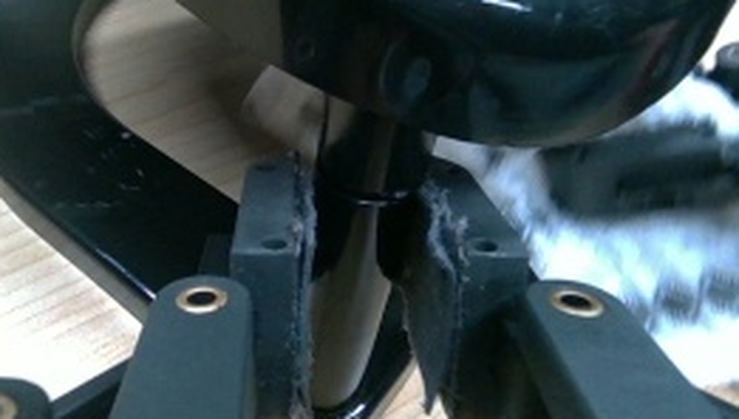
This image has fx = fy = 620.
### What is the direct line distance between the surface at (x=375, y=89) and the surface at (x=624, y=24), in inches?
1 in

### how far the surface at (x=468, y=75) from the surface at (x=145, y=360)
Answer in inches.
2 in

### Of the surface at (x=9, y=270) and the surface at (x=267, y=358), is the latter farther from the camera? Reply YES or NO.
NO

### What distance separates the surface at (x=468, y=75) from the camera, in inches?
3 in

